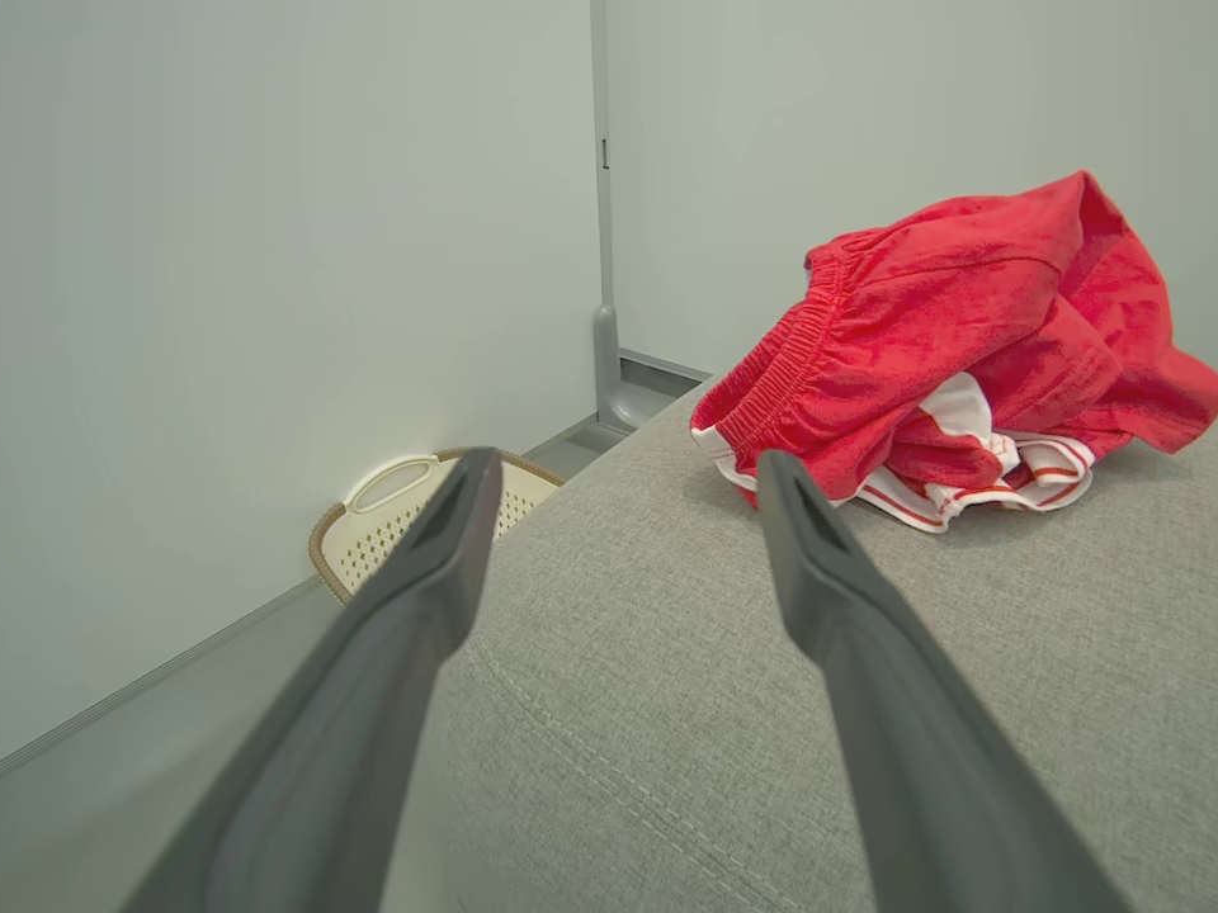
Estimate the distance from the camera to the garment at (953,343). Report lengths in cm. 26.8 cm
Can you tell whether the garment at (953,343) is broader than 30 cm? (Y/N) N
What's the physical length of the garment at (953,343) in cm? 24.9 cm
